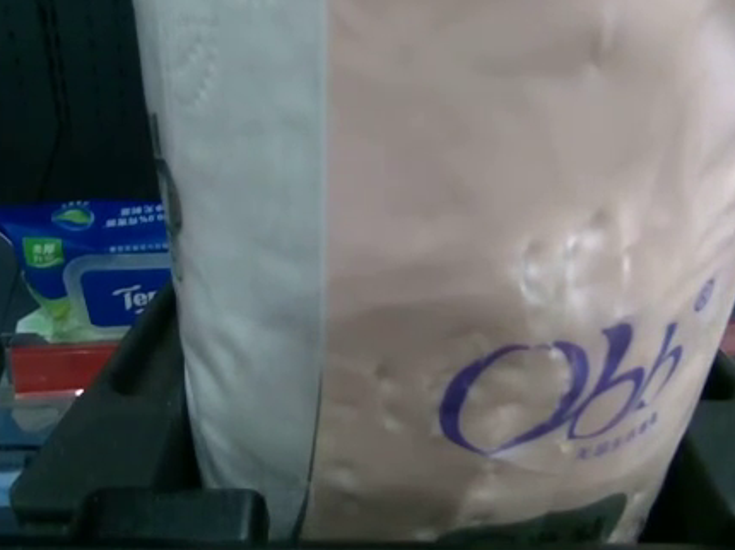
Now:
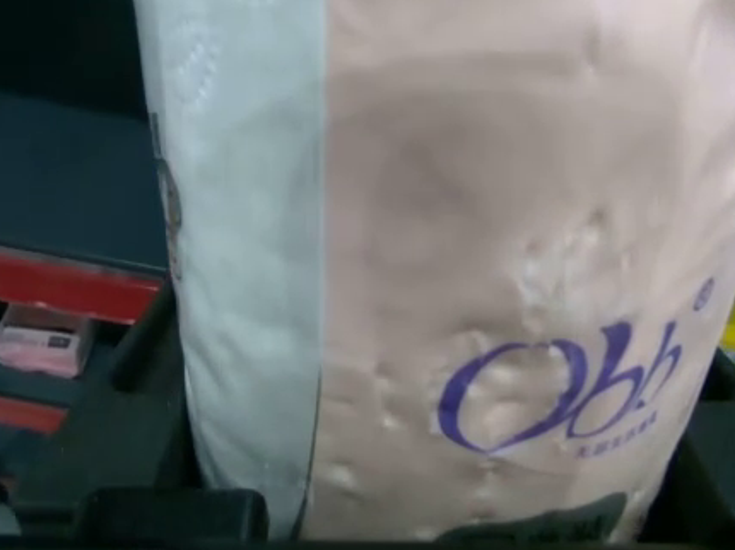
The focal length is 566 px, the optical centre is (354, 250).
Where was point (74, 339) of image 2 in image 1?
out of view
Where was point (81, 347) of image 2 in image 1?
out of view
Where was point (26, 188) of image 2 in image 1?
out of view
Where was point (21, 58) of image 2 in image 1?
out of view
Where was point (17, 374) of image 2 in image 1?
out of view
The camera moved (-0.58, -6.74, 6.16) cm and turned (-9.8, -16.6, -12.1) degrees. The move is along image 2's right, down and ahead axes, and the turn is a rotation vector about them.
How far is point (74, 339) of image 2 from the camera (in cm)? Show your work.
In image 1: out of view, so can't triangulate
Estimated depth ≈ 74.6 cm
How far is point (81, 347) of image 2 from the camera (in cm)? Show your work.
In image 1: out of view, so can't triangulate
Estimated depth ≈ 74.7 cm
